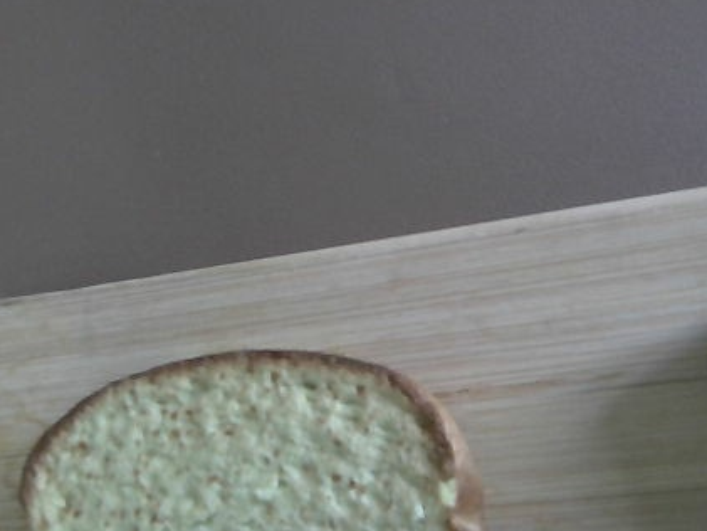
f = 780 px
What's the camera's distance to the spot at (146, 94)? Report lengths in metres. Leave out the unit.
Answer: 0.218
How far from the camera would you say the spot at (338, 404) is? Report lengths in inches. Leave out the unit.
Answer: 6.2
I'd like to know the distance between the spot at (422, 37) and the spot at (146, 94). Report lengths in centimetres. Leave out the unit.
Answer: 7.8
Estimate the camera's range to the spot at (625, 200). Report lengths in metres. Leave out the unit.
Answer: 0.173
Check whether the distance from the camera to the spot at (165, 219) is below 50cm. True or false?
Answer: true
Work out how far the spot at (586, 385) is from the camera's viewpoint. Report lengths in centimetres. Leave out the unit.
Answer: 16.5
